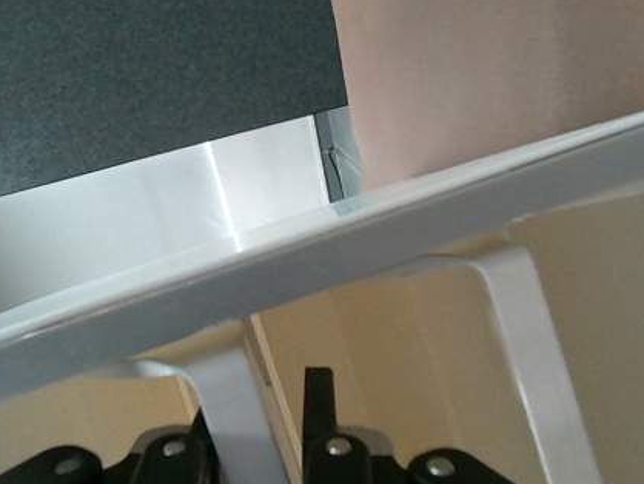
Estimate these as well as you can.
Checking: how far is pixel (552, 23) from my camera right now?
Relative to the camera, pixel (552, 23) sits at a depth of 244 millimeters.
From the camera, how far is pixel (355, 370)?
The camera is separated from pixel (355, 370) by 177 millimeters.
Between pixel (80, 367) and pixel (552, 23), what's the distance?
Going straight from pixel (80, 367) to pixel (552, 23) covers 224 millimeters.
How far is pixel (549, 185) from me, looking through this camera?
In this image, the depth of pixel (549, 185) is roughly 128 millimeters.
